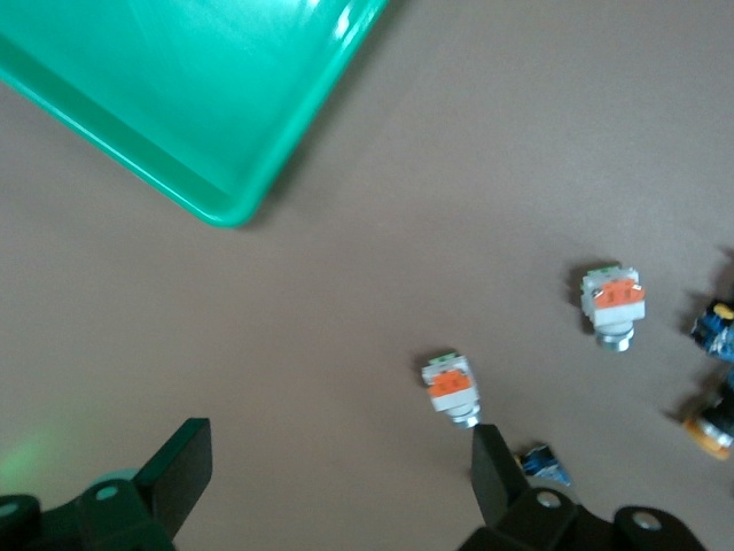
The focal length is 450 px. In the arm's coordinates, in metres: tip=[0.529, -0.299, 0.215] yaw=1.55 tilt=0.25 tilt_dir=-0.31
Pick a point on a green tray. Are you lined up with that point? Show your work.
Green tray: pixel (200, 92)
Going straight down, the gripper lands at: (376, 269)
Offset right in the picture: about -0.130 m
Offset up in the picture: about 0.139 m
Picture right, in the arm's axes = (cos(yaw), sin(yaw)) = (cos(1.55), sin(1.55)) = (0.021, 1.000)
Picture up, in the arm's axes = (-sin(yaw), cos(yaw)) = (-1.000, 0.021)
Move = offset right * picture right + offset up * picture up = -0.130 * (0.021, 1.000) + 0.139 * (-1.000, 0.021) = (-0.142, -0.127) m
New position = tip + move = (0.529, -0.299) + (-0.142, -0.127) = (0.387, -0.426) m
Length of the move = sqrt((-0.142)^2 + (-0.127)^2) = 0.191 m
Lined up (within 0.02 m)? 0.191 >= 0.02, so no
